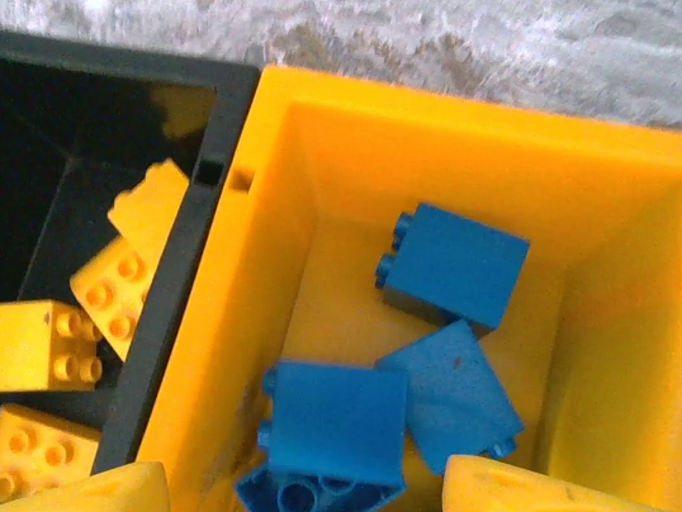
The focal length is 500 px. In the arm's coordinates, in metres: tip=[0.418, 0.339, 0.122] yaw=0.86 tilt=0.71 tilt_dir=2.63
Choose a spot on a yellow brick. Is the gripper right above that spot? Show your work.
Yellow brick: at (112, 283)
Spot straight below the gripper: (333, 463)
Error right in the image ~ -0.087 m
Error up in the image ~ 0.064 m
Image right, in the arm's axes = (cos(yaw), sin(yaw)) = (cos(0.86), sin(0.86)) = (0.652, 0.758)
Image up, in the arm's axes = (-sin(yaw), cos(yaw)) = (-0.758, 0.652)
Move = error right * image right + error up * image up = -0.087 * (0.652, 0.758) + 0.064 * (-0.758, 0.652) = (-0.105, -0.024) m
Goal = tip + move = (0.418, 0.339) + (-0.105, -0.024) = (0.313, 0.315) m
Length of the move = sqrt((-0.105)**2 + (-0.024)**2) = 0.108 m
Lined up (within 0.02 m)? 0.108 >= 0.02, so no
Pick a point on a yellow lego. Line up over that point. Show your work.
Yellow lego: at (15, 345)
Spot straight below the gripper: (333, 463)
Error right in the image ~ -0.115 m
Error up in the image ~ 0.039 m
Image right, in the arm's axes = (cos(yaw), sin(yaw)) = (cos(0.86), sin(0.86)) = (0.652, 0.758)
Image up, in the arm's axes = (-sin(yaw), cos(yaw)) = (-0.758, 0.652)
Move = error right * image right + error up * image up = -0.115 * (0.652, 0.758) + 0.039 * (-0.758, 0.652) = (-0.105, -0.062) m
Goal = tip + move = (0.418, 0.339) + (-0.105, -0.062) = (0.313, 0.277) m
Length of the move = sqrt((-0.105)**2 + (-0.062)**2) = 0.122 m
Lined up before the move (within 0.02 m)? 0.122 >= 0.02, so no
